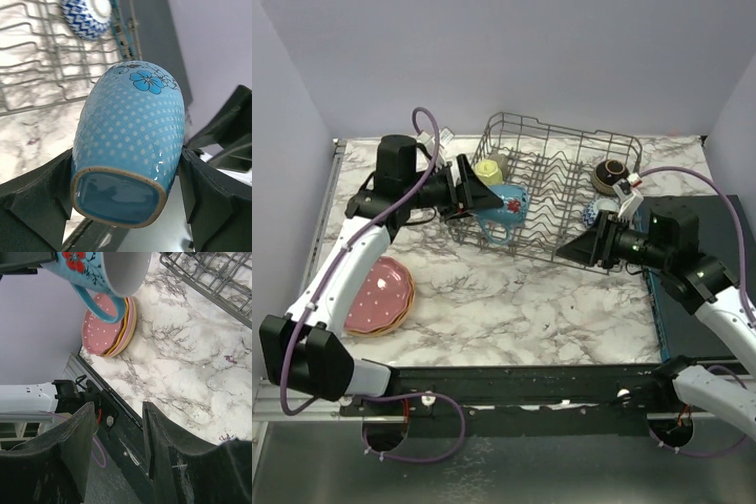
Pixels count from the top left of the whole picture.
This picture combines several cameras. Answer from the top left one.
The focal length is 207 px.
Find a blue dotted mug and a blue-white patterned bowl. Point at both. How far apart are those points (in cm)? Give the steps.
Blue dotted mug: at (128, 141), depth ≈ 10.5 cm
Blue-white patterned bowl: at (88, 15), depth ≈ 41.0 cm
Gap in the image plane ≈ 25.1 cm
Depth gap = 41.0 − 10.5 = 30.5 cm
Straight-line distance = √(gap in the image plane² + depth gap²) = √(25.1² + 30.5²) = 39.5 cm
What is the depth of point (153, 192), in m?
0.108
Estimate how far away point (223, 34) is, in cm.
68.0
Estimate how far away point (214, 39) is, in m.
0.702
